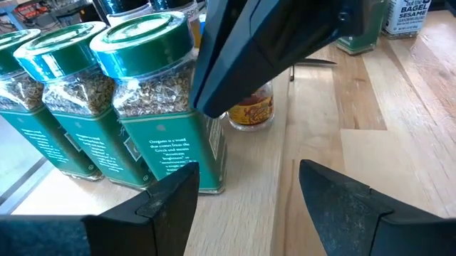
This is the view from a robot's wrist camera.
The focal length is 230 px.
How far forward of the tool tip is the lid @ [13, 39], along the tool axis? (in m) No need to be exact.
0.05 m
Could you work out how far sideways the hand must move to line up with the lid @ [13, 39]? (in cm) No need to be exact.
Left by 14 cm
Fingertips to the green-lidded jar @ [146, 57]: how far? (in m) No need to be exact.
0.07 m
